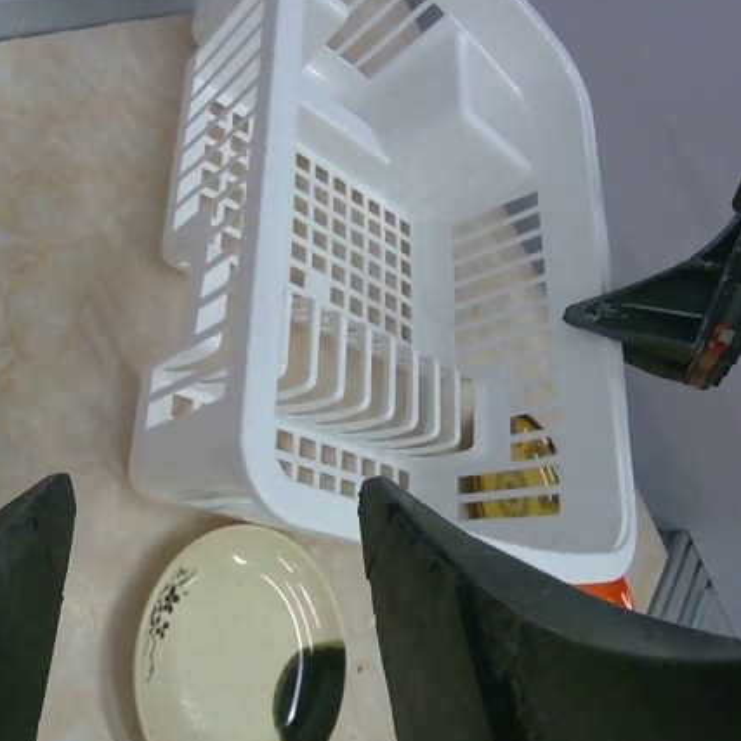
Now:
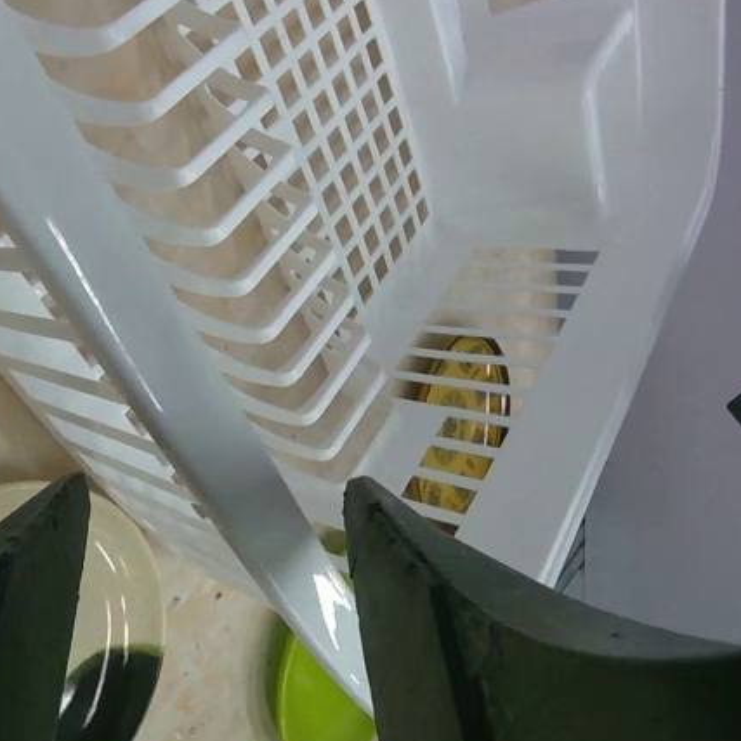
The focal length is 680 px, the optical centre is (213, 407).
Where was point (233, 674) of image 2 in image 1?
[391, 733]
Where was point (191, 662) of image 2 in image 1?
[355, 726]
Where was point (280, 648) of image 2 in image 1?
hidden
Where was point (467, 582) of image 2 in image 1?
on the gripper
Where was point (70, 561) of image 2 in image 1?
on the gripper
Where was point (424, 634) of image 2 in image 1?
on the gripper
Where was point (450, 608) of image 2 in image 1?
on the gripper
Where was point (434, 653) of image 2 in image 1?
on the gripper
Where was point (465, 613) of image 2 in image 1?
on the gripper
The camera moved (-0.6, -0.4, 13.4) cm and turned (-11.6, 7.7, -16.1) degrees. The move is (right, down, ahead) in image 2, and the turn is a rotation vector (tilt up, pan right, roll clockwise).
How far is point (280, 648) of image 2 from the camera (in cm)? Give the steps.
Same point in image 1: hidden, so can't triangulate
Depth ≈ 39.4 cm
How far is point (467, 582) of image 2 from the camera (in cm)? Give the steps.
Same point in image 1: it moves with the camera, so can't triangulate
Depth ≈ 8.8 cm
